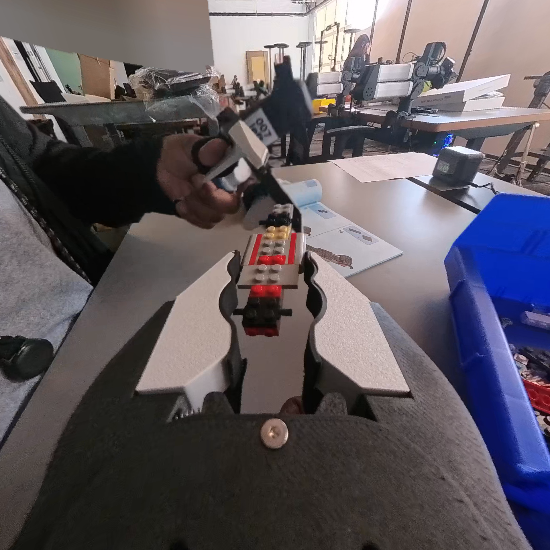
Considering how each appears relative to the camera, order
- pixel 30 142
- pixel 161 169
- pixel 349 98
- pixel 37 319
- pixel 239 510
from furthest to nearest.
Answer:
pixel 349 98 → pixel 30 142 → pixel 161 169 → pixel 37 319 → pixel 239 510

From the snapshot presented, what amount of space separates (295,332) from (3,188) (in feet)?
0.974

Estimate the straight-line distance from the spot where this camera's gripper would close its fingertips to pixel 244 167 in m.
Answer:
0.163

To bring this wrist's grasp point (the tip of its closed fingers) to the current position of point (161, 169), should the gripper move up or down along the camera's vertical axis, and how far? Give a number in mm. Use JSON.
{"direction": "up", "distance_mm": 116}

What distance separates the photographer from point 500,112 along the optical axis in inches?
45.59

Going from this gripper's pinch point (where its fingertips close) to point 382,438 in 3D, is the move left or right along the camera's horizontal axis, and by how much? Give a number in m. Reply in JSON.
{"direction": "right", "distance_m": 0.025}

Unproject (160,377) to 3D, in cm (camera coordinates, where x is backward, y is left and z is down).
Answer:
(-6.5, 3.2, 2.9)

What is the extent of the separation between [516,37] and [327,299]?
4.881 metres

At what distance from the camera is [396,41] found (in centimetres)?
347.1

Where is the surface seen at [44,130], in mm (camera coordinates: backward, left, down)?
(-1579, 1575, -989)

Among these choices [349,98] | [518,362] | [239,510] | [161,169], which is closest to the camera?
[239,510]

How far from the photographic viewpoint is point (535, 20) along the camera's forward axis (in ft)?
8.582

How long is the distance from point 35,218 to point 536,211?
47.4cm

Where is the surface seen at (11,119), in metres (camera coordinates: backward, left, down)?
(-0.287, 0.327, -0.194)

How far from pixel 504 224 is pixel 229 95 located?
5.662 meters

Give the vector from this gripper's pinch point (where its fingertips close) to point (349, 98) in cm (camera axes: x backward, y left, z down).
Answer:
(-157.2, -55.9, -130.7)

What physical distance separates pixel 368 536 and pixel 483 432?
14.2 centimetres

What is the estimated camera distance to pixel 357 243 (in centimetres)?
33.2

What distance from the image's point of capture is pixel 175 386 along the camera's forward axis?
6.3 centimetres

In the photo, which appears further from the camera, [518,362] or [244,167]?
[244,167]

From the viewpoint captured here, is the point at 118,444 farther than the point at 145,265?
No

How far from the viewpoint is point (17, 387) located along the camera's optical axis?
0.180 metres

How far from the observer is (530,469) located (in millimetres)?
99

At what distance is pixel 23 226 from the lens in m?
0.211

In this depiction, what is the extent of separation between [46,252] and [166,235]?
166 millimetres

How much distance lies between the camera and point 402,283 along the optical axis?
268 mm

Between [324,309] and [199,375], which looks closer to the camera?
[199,375]
